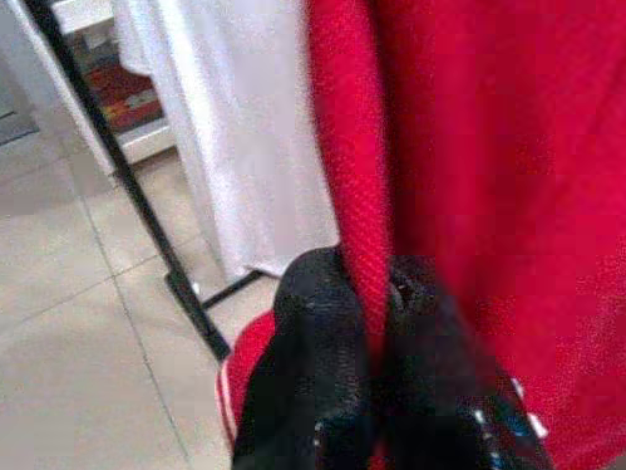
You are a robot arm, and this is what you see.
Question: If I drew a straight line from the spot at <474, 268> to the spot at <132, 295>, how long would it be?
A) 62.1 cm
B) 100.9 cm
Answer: B

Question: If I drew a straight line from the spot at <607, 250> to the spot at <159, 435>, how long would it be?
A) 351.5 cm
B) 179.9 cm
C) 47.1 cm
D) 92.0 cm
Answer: D

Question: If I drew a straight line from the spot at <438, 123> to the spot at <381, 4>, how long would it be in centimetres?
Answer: 2.1 cm.

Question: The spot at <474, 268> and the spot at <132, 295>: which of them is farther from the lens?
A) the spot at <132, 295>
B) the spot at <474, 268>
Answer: A

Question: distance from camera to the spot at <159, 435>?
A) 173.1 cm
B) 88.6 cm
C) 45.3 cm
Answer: B

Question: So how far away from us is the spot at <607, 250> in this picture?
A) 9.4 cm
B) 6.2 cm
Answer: A

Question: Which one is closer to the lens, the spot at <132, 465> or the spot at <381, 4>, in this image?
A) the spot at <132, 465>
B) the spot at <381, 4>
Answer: B

